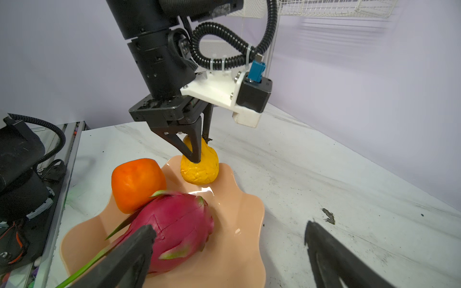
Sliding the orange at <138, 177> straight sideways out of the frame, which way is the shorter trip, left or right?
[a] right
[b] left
b
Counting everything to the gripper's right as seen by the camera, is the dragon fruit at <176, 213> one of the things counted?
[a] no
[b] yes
a
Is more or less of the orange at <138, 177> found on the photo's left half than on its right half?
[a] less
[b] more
b
